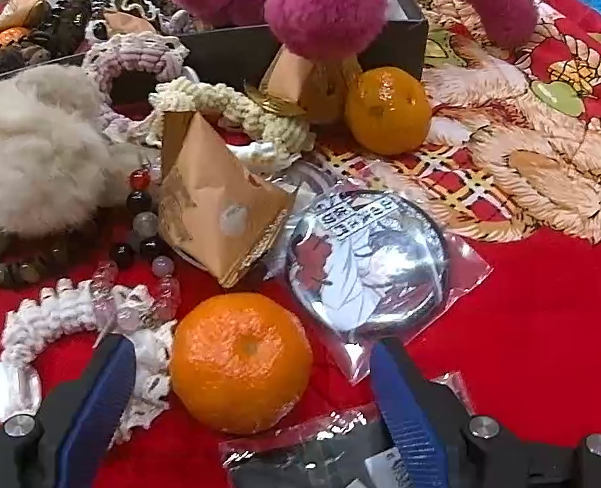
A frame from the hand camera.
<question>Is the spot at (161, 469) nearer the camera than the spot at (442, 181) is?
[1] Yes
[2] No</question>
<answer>[1]</answer>
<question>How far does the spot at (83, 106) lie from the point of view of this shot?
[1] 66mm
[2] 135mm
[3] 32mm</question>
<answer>[2]</answer>
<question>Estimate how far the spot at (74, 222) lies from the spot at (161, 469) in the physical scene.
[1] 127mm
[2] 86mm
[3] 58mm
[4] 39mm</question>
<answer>[2]</answer>
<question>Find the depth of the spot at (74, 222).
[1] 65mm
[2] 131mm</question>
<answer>[2]</answer>
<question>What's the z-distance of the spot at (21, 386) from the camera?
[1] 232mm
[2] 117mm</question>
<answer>[2]</answer>
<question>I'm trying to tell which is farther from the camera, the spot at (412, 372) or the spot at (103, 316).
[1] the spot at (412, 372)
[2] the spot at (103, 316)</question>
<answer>[2]</answer>
